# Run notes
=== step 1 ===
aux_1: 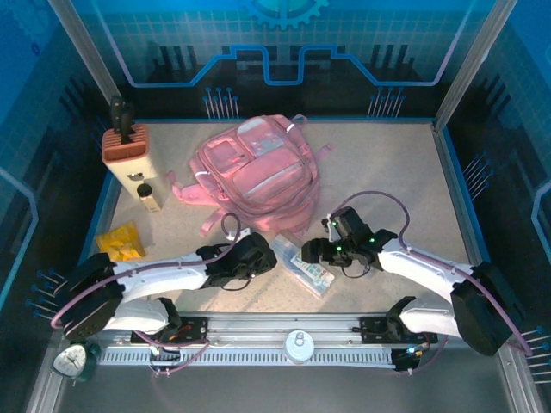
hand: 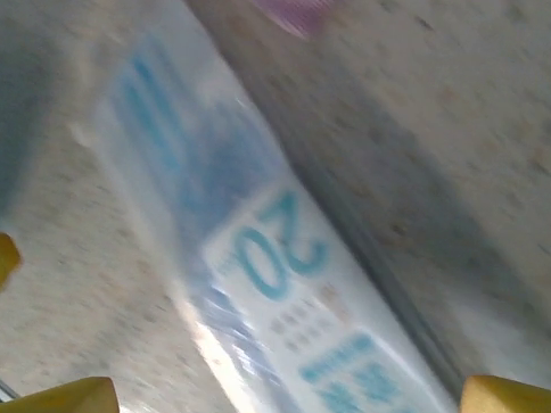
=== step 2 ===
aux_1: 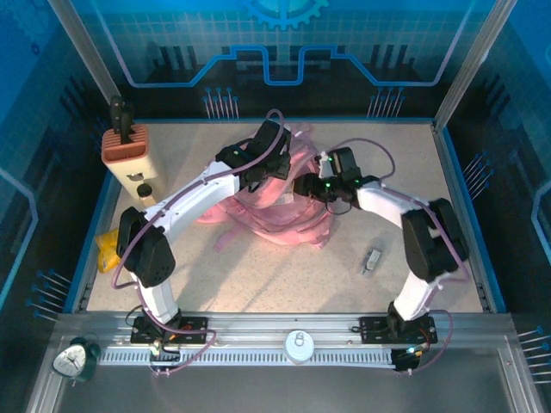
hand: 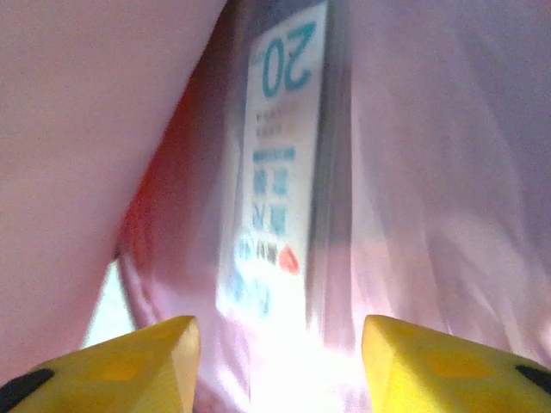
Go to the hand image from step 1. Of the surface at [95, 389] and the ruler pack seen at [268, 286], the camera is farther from the ruler pack seen at [268, 286].
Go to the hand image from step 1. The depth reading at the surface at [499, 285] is 11.2cm.
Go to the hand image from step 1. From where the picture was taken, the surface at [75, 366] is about 23.6cm away.
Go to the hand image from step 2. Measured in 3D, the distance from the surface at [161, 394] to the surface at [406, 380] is 4.9cm.
